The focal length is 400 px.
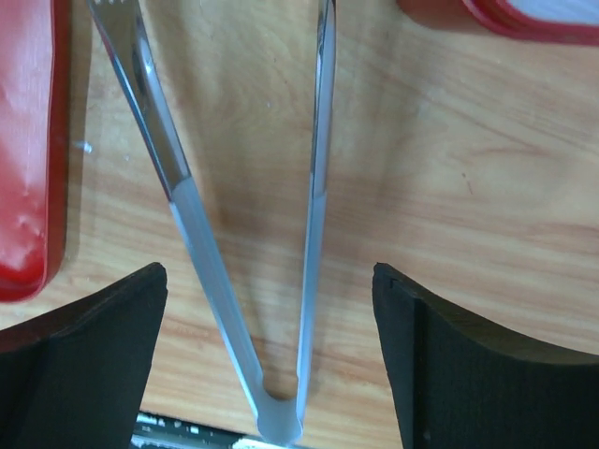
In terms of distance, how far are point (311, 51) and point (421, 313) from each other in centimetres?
9.0

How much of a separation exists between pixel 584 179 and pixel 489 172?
3.7cm

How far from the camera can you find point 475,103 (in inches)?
5.56

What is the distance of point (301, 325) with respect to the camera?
0.185m

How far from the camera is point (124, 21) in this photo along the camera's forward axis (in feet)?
0.396

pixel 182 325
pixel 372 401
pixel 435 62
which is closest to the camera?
pixel 435 62

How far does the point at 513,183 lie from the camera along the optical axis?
0.155 metres

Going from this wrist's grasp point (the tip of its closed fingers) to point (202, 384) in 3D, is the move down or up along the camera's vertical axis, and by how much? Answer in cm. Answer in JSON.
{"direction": "down", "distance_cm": 6.3}

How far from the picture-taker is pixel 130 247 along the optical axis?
166mm

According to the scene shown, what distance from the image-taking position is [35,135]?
0.141 meters

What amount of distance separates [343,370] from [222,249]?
8.8 cm

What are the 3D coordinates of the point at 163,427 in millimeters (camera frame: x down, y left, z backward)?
(112, 75, -217)

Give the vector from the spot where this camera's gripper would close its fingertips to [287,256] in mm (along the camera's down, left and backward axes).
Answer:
(-5, -6, -19)

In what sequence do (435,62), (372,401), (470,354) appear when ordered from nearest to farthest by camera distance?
(470,354)
(435,62)
(372,401)

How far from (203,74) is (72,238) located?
0.089m

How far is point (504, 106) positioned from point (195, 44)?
0.355 feet

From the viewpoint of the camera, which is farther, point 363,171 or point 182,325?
point 182,325

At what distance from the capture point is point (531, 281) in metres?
0.176

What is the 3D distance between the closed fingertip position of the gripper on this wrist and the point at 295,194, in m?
0.033

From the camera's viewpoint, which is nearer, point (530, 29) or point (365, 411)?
point (530, 29)

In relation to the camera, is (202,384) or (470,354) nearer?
(470,354)

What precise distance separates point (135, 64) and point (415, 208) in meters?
0.112

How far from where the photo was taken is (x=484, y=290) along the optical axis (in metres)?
0.177

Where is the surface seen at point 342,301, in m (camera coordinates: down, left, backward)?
(0.034, -0.019, -0.179)

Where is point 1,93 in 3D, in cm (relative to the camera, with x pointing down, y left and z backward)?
(-4.6, 10.3, -13.4)

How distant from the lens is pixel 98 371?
93 millimetres

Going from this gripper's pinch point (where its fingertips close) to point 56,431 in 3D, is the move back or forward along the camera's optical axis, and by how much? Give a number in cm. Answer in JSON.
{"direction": "back", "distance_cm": 7.3}
